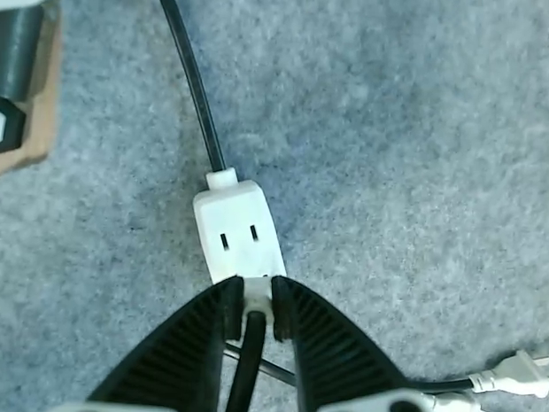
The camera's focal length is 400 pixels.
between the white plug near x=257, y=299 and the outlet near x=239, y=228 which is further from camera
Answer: The outlet
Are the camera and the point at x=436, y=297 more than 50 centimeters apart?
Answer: No
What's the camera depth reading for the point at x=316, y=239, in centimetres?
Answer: About 19.0 centimeters
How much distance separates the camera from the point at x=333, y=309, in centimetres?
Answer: About 10.6 centimeters
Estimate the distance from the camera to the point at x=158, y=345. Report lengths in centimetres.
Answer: About 9.2 centimeters
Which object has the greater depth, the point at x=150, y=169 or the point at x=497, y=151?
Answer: The point at x=497, y=151
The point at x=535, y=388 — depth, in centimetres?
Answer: About 21.8 centimeters
